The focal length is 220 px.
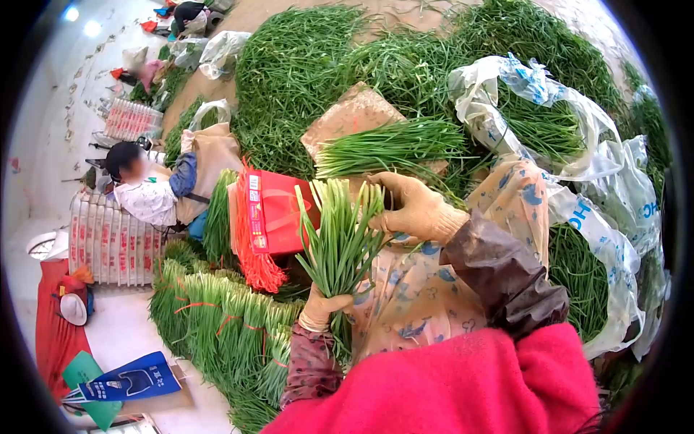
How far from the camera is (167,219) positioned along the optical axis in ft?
3.048

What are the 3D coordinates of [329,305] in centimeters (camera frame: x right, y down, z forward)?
(-1.9, 14.6, 35.5)

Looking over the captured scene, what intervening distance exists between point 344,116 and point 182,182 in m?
0.811

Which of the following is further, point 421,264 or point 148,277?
point 148,277

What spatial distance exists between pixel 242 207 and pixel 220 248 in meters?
0.370

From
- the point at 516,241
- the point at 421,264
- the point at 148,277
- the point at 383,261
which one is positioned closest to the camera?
the point at 516,241

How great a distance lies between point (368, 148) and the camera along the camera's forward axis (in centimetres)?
62.0

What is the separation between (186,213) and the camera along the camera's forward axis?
1.002m

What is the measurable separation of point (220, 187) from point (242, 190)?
0.790 ft

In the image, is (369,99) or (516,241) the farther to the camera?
(369,99)

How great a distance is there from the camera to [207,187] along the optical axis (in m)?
1.041

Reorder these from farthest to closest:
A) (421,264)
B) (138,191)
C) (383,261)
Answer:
(138,191), (383,261), (421,264)

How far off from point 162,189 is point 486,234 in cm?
121.0

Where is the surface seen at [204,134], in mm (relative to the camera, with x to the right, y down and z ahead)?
(-850, -534, 1122)

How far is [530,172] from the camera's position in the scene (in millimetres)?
309

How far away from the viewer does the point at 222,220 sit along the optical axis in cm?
90.8

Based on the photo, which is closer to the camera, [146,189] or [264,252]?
[264,252]

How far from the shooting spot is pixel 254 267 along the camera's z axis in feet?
2.149

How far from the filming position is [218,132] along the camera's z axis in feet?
3.827

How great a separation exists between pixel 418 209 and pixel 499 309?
0.606 ft

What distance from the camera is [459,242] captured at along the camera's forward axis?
0.239 m

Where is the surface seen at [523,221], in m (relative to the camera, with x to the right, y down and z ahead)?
(0.339, 0.003, 0.307)

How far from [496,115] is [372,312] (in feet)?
2.184
